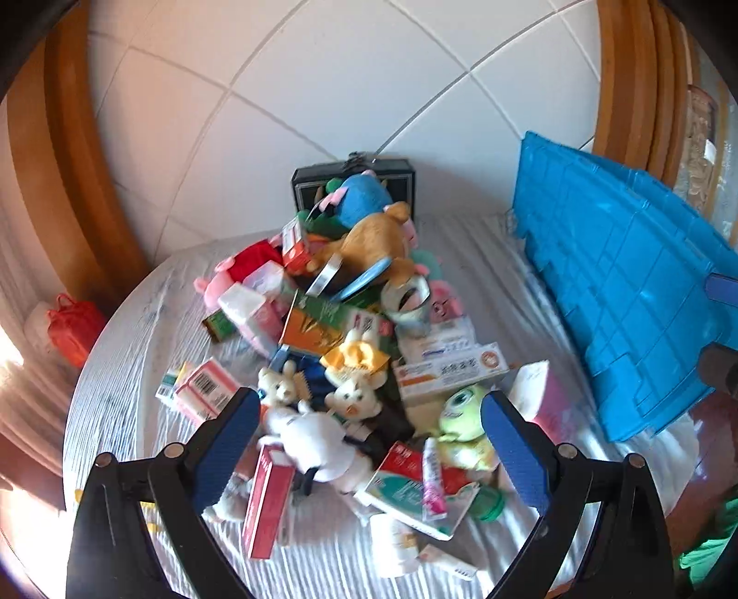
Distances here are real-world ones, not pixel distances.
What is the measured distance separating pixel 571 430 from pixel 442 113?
0.778 m

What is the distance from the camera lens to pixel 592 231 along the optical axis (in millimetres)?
314

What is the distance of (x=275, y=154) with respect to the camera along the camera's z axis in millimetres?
667

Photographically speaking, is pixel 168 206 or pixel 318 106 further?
pixel 168 206

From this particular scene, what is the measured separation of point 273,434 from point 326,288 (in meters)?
0.259

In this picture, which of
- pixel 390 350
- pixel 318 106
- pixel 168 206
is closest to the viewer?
pixel 390 350

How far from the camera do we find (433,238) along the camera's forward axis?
2.372ft

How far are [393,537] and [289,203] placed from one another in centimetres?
82.3

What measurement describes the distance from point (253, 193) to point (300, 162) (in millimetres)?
168

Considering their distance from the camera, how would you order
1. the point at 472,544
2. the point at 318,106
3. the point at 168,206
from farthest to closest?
the point at 168,206 > the point at 318,106 > the point at 472,544

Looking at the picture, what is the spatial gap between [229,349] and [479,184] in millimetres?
807

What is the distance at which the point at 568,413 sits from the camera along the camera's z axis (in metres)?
0.305

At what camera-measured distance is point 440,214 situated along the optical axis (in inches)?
32.62

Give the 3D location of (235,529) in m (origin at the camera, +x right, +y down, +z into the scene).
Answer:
(-0.180, 0.305, 0.278)

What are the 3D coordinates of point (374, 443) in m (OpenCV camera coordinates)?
(0.012, 0.162, 0.323)

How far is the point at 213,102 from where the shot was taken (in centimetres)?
52.9

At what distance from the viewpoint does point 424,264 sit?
0.522m

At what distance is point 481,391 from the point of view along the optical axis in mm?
317

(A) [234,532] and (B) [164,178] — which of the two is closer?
(A) [234,532]

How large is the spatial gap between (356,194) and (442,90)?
0.433 m

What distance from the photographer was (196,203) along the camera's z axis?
2.407 ft

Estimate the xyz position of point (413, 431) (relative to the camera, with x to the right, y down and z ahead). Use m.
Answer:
(0.063, 0.154, 0.339)

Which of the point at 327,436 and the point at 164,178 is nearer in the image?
the point at 327,436
